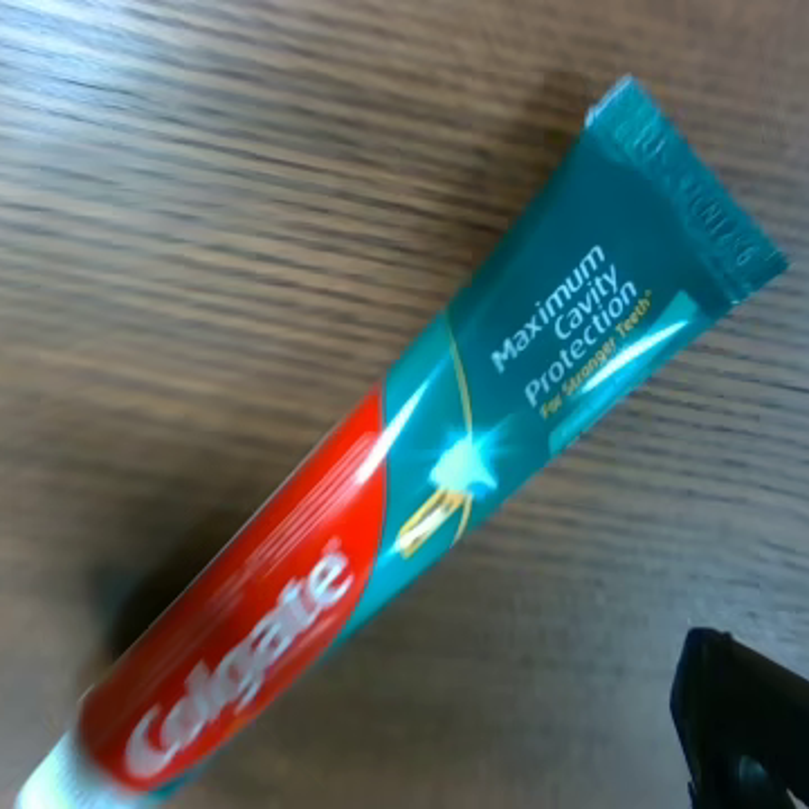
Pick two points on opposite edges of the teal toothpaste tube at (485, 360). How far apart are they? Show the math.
Physical size ≈ 12.1 cm
Edges: (79, 707), (706, 172)
Apparent size = √((706 − 79)² + (707 − 172)²) = 824 px
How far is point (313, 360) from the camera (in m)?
0.11
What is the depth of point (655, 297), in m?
0.09
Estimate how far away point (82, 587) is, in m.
0.12
